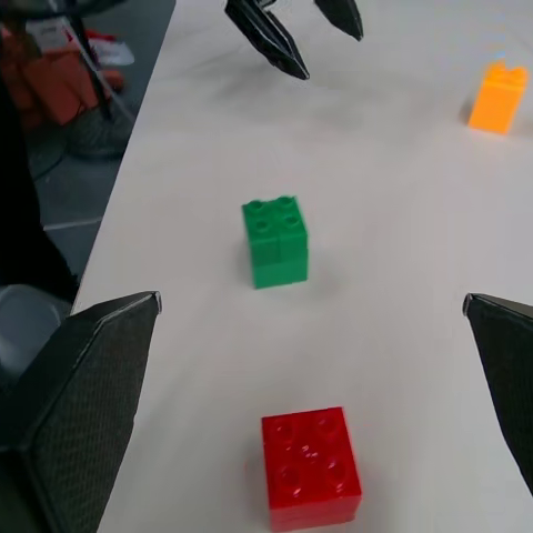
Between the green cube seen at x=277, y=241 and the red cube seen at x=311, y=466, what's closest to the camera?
the red cube
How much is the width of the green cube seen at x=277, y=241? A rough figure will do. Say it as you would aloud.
three centimetres
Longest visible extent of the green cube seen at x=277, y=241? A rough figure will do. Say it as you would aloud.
five centimetres
